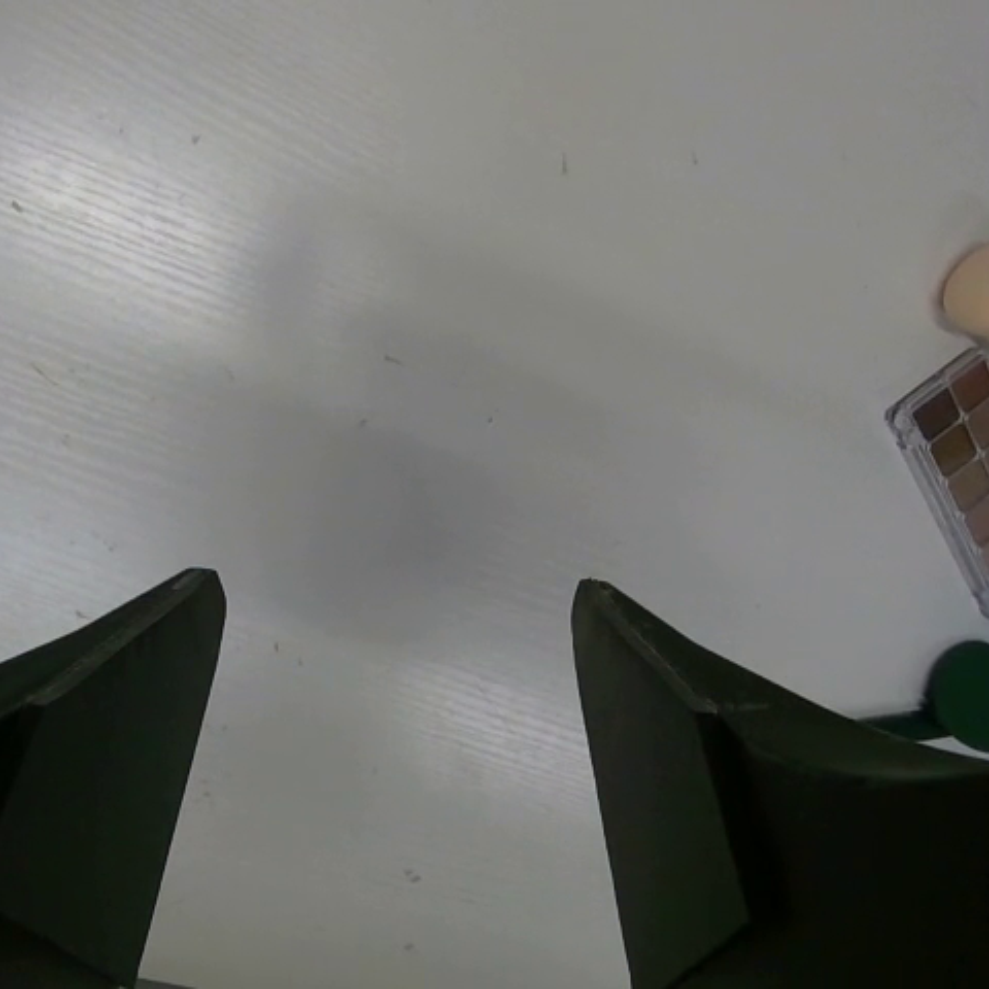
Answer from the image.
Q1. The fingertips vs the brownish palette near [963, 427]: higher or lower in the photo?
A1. lower

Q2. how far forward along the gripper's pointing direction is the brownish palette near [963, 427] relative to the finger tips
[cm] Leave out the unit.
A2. 17.1

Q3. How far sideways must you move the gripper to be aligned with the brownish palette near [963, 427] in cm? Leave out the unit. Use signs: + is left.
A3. -24.3

